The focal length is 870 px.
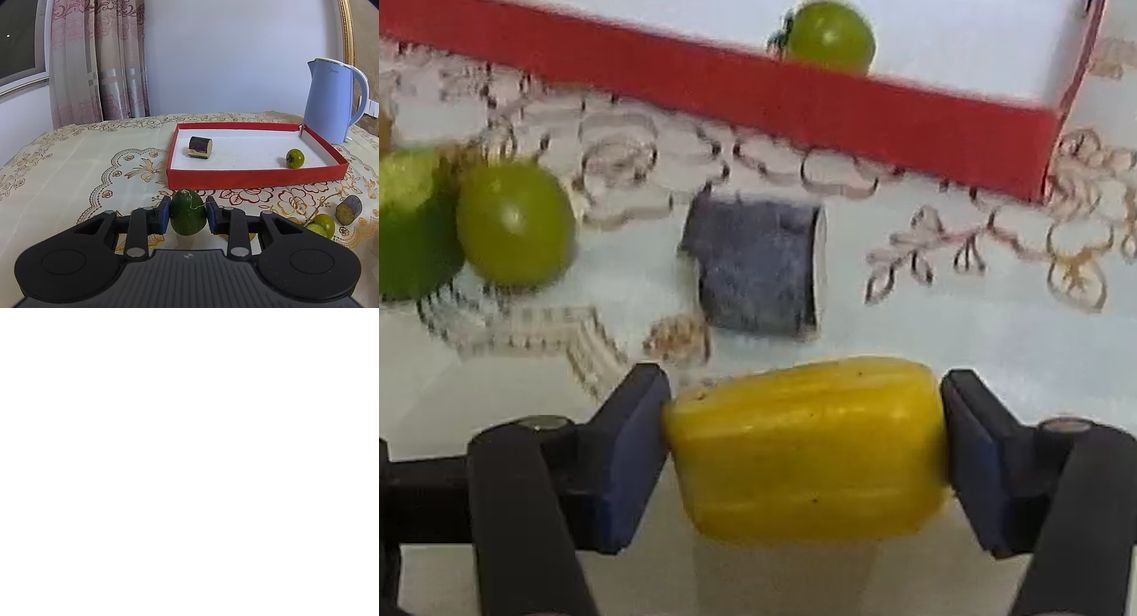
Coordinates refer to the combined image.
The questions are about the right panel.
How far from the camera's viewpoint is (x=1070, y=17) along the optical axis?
0.393 metres

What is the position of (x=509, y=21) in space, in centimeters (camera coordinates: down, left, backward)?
(-11.0, 9.9, -32.1)

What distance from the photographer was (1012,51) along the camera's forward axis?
0.366 meters

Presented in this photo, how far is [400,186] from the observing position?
0.223m

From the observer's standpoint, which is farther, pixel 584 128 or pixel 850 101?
pixel 584 128

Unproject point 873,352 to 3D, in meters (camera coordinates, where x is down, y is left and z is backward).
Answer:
(0.012, -0.031, -0.232)

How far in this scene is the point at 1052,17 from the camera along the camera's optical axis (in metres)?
0.394

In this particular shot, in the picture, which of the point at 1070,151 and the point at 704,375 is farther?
the point at 1070,151

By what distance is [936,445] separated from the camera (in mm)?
125

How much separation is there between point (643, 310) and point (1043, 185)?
0.442ft

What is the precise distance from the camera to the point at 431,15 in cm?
33.8

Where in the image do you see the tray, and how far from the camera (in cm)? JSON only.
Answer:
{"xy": [713, 87], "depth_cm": 29.9}

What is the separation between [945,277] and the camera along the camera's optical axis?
0.836ft

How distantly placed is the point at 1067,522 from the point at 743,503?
64 millimetres

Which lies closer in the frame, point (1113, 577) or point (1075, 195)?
point (1113, 577)

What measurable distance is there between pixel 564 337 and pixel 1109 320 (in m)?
0.153

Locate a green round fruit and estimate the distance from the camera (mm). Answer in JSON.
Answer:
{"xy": [515, 222], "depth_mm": 227}

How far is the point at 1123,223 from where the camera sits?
0.272 m

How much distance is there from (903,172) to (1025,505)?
21.0cm
